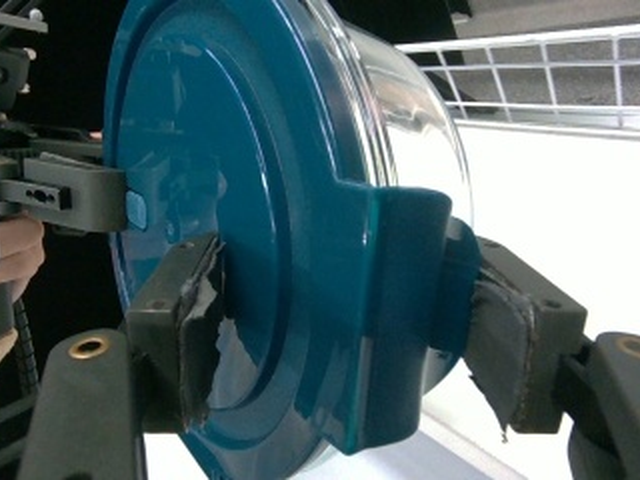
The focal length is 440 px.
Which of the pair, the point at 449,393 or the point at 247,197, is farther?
the point at 449,393

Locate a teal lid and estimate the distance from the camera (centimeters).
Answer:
(225, 151), 8.9 centimeters

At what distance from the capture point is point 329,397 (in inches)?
2.88

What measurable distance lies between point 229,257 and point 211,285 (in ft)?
0.045

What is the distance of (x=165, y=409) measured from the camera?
62mm

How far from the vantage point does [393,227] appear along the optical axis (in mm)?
63

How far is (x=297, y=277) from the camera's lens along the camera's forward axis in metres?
0.077

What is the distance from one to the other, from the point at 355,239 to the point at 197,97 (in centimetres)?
5.7

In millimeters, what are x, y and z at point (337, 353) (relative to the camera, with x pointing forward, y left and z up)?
(70, -3, -18)

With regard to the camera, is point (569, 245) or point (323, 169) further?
point (569, 245)

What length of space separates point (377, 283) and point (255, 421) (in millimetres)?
52

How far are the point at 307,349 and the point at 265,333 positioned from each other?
1.1cm

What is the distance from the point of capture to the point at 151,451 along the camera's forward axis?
497mm

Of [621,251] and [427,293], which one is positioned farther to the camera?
[621,251]

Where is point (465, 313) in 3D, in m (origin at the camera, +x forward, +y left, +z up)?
(0.081, -0.027, -0.013)

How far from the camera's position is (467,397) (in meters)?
0.350

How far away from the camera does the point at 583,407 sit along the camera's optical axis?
0.210 ft

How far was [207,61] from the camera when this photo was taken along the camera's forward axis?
3.59 inches
